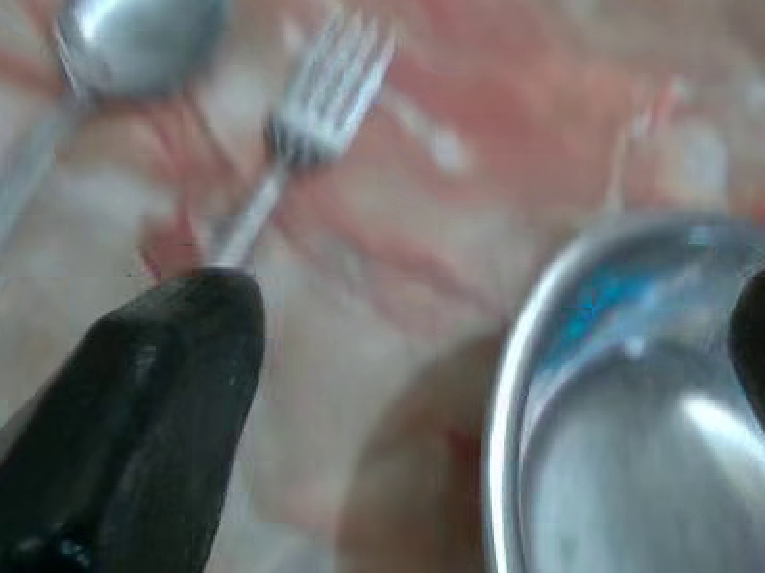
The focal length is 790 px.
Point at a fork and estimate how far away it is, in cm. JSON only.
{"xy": [302, 131], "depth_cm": 21.6}
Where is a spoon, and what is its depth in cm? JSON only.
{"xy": [112, 33], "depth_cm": 18.9}
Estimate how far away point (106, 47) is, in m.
0.188
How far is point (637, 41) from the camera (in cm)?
32.8
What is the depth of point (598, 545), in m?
0.192
